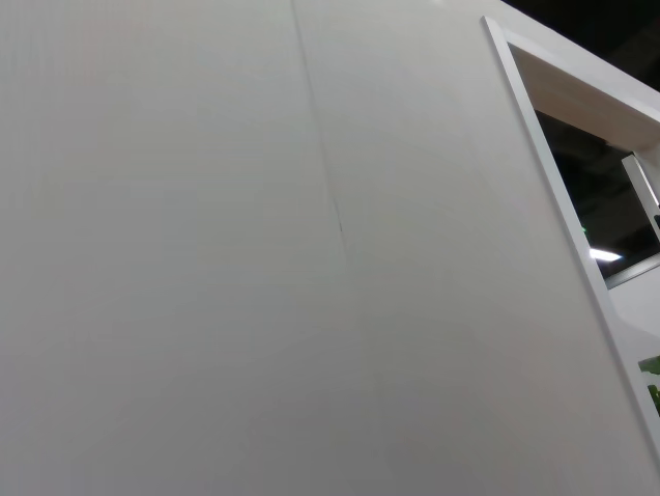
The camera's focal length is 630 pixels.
Q: What's the length of the vector from the point at (251, 396) to the white wall panel at (258, 259) in centimeters? Digits only.
A: 13.3
Q: Give the range difference of the point at (521, 231) relative to the point at (241, 280). (Unit: centimeters) Digits only.
A: 32.3
Q: Say the depth of the point at (605, 256). (Unit: centimeters) Digits only.
A: 536.5
Q: Relative to the camera, is the point at (251, 396) nearer than the point at (356, 67)? Write 1 for yes and 0 for no.
A: 1
Q: Is the separation between the white wall panel at (258, 259) and the camera under 30 cm? Write 1 for yes and 0 for no.
A: 0
Q: Range to the point at (57, 287) in centimeters? Digits only.
A: 48.8
Q: From this vantage point, how far off is the point at (320, 137) in centimeters? Digits only.
A: 73.2
